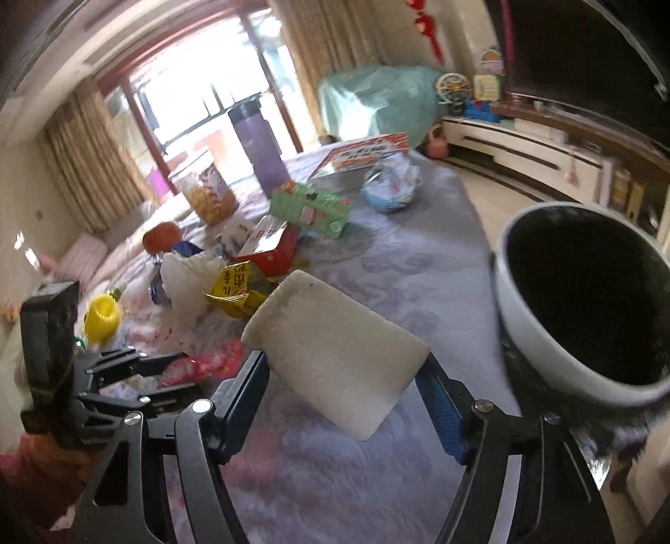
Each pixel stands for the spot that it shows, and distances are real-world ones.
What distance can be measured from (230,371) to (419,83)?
1.854 meters

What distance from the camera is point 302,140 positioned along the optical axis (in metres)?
2.100

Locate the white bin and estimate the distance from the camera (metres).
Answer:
(540,334), 0.097 metres

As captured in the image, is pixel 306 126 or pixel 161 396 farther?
pixel 306 126

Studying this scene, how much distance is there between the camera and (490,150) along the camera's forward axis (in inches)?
42.74

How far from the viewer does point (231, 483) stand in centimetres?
11.3

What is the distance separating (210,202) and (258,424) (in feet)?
1.355

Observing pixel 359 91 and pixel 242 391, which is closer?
pixel 242 391

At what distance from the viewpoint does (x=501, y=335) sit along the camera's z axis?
12.8 centimetres

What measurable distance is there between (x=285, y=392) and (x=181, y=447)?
0.105m

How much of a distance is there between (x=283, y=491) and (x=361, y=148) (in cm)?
47.1

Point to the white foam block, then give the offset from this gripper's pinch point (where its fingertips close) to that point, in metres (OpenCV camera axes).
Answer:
[335,351], offset (-0.003, -0.010, -0.021)

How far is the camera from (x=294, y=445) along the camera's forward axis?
126 mm

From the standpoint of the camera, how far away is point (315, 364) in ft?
0.352

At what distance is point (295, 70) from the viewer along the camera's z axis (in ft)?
5.064

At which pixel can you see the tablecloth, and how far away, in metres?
[418,268], 0.191 metres

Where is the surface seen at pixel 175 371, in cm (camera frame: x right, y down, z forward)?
(-13.3, 6.7, 16.9)

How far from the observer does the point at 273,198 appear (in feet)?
0.831

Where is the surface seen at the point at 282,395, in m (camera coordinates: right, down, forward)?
(-0.037, 0.068, 0.152)

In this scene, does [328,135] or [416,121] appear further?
[328,135]
